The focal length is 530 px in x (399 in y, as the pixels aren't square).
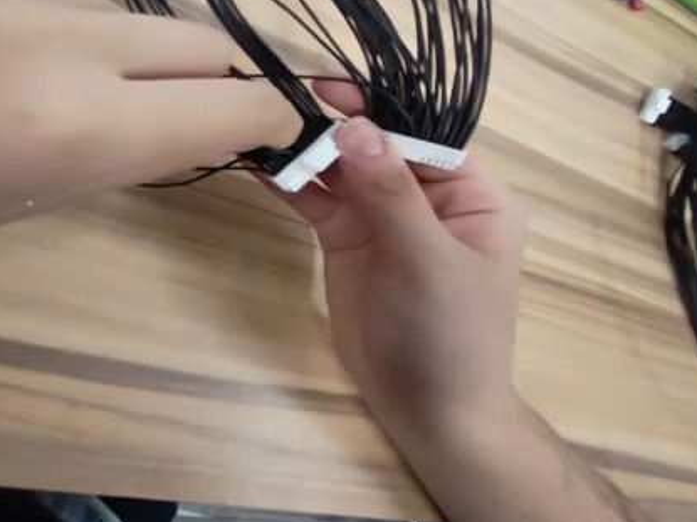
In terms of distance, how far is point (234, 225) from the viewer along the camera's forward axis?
0.704 feet

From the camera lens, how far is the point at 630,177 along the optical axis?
0.40m

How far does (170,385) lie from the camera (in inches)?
8.08

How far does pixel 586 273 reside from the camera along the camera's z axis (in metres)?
0.36

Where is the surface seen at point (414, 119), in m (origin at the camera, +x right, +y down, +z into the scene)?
(0.020, -0.054, 0.161)

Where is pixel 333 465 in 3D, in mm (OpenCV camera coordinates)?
(-12, 104, 261)

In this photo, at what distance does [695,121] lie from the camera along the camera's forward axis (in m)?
0.41

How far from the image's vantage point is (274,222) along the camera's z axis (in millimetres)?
226

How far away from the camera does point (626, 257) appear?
39.2 centimetres

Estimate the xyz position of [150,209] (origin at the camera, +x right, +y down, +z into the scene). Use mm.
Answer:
(-71, -22, 191)

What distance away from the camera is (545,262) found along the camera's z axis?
336mm

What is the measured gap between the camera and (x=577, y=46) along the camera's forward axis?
367 mm
